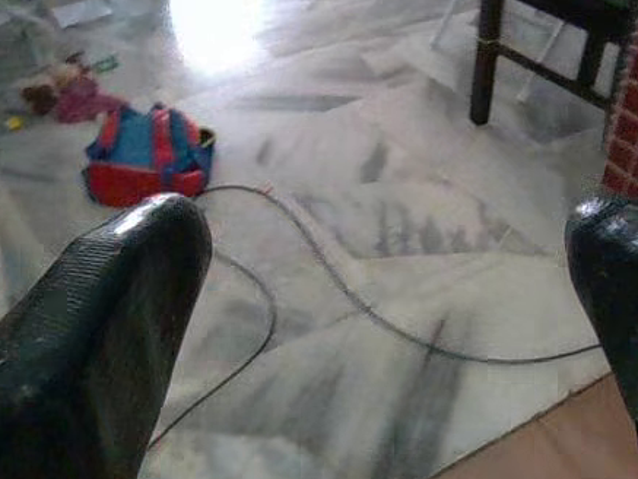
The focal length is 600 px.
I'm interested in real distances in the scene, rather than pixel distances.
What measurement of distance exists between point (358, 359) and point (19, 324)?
0.885m

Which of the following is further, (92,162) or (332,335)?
(92,162)

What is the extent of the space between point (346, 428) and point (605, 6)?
0.757 metres

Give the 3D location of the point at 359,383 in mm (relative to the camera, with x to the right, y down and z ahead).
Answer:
(61, 212, 902)

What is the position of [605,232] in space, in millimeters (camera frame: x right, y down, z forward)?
(42, -1, 86)

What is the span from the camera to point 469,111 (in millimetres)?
1351

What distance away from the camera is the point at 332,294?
1017 mm

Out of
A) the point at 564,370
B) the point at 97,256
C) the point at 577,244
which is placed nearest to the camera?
the point at 97,256

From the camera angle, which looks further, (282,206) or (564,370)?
(282,206)

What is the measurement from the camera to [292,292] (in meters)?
1.024

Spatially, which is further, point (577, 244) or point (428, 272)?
point (428, 272)

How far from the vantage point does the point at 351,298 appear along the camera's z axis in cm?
100.6

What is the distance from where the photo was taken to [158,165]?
4.050 feet

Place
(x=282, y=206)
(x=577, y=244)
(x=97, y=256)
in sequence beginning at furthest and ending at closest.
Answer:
1. (x=282, y=206)
2. (x=577, y=244)
3. (x=97, y=256)

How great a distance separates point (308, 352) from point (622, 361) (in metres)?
0.877

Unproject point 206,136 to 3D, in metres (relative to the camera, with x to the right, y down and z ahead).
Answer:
(-0.251, -0.232, 1.335)

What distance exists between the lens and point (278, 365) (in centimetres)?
93.2

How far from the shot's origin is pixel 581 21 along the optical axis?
0.947 meters

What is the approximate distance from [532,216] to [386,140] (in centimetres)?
36.8

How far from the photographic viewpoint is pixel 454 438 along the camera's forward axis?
0.836 metres

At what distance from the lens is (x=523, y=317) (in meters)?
0.948

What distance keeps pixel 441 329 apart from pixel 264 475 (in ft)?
1.116

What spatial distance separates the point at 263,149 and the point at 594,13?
715 mm
